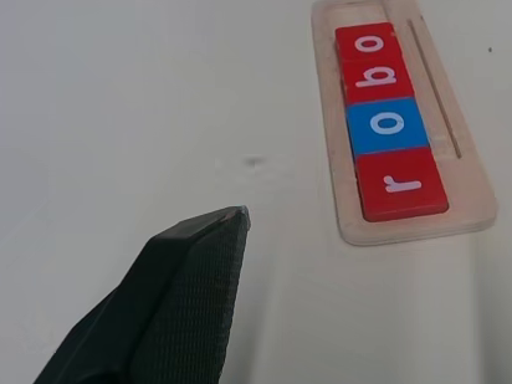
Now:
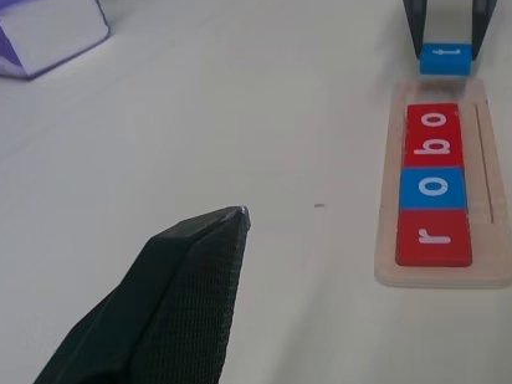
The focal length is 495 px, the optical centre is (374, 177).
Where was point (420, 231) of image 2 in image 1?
[385, 179]
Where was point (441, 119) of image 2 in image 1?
[378, 43]
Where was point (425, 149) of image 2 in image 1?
[368, 80]
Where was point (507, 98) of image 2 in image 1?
[443, 12]
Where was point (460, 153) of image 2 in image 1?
[408, 80]
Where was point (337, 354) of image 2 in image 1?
[319, 339]
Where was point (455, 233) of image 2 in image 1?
[424, 175]
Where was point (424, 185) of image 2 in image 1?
[377, 123]
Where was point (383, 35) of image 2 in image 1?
out of view
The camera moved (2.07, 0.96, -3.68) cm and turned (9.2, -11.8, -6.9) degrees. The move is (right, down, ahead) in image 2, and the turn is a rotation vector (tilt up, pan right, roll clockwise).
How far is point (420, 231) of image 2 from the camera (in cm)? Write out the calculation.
Same point in image 1: (385, 179)
Lens distortion: small
With the camera's turn undone = (385, 179) rotated by (-9.2, 11.8, 6.9) degrees = (485, 268)
Shift in x = 485 − 420 = 65 px
Pixels from centre = 485 − 374 = 111 px
Depth = (focal length × move right − pixels from centre × move ahead) / shift = (495 × 2.07 − 111 × (-3.68)) / 65 = (1024.65 − (-408.48)) / 65 = 1433.13 / 65 = 22.0 cm
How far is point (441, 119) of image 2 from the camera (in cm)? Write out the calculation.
Same point in image 1: (378, 43)
Lens distortion: small
With the camera's turn undone = (378, 43) rotated by (-9.2, 11.8, 6.9) degrees = (491, 131)
Shift in x = 491 − 441 = 50 px
Pixels from centre = 491 − 374 = 117 px
Depth = (focal length × move right − pixels from centre × move ahead) / shift = (495 × 2.07 − 117 × (-3.68)) / 50 = (1024.65 − (-430.56)) / 50 = 1455.21 / 50 = 29.1 cm
